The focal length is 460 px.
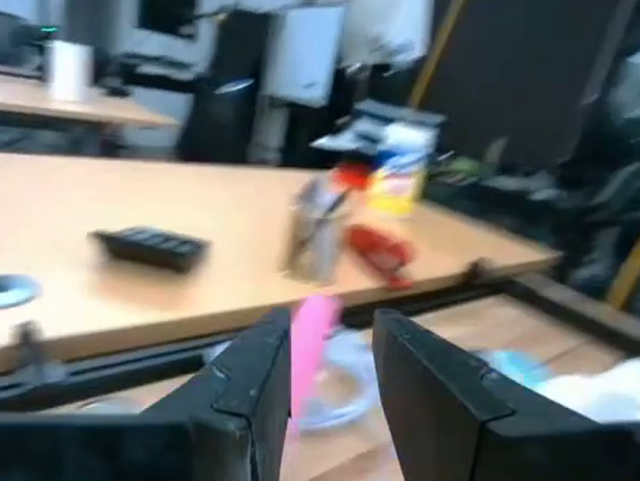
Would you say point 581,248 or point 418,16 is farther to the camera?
point 418,16

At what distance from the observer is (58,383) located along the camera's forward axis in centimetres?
31.2

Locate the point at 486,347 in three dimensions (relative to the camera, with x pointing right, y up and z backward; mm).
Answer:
(206, -133, -580)

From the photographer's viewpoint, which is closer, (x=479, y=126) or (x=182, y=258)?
(x=182, y=258)

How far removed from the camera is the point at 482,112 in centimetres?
219.2

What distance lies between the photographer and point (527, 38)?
6.735 ft

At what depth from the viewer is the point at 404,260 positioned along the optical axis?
2.224 feet

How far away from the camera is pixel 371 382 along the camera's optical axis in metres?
0.434

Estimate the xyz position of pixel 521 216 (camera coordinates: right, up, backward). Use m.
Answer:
(0.894, 0.105, -2.103)

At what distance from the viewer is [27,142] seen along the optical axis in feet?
7.850

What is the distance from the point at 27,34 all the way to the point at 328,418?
3.727 metres

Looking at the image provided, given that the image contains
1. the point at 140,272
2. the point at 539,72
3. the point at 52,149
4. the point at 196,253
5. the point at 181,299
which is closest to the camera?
the point at 181,299

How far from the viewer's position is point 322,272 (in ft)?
2.096

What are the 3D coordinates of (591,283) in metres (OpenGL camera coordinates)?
(1.157, -0.187, -2.030)

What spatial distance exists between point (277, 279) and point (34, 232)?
343 mm

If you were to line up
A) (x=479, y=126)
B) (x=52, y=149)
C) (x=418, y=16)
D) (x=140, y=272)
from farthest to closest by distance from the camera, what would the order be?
(x=418, y=16) → (x=52, y=149) → (x=479, y=126) → (x=140, y=272)

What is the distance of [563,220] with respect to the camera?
6.584 feet

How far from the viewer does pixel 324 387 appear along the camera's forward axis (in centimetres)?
42.4

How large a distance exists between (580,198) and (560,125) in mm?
337

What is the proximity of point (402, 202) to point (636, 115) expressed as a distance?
1.632 m

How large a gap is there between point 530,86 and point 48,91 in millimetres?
2310

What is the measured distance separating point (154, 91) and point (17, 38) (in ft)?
3.199

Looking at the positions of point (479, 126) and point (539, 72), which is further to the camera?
point (479, 126)
